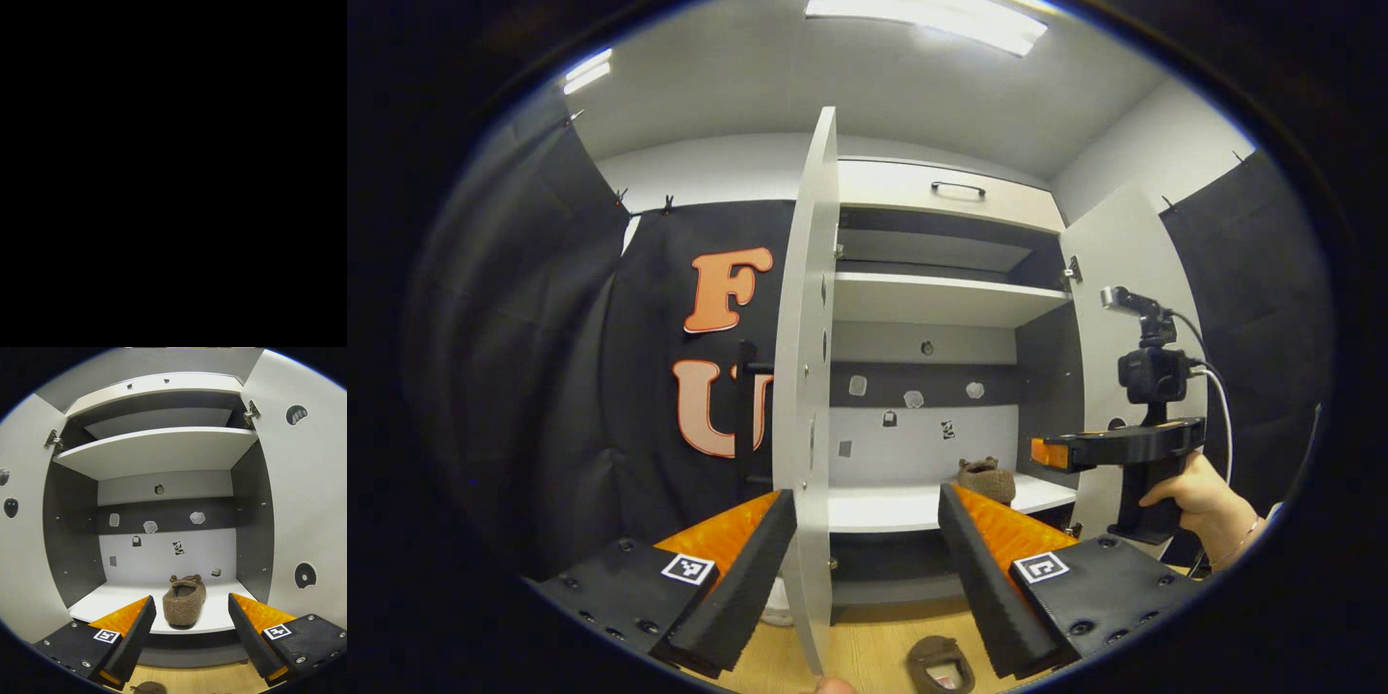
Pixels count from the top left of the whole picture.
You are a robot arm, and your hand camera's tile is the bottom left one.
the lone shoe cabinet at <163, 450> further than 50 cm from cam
No.
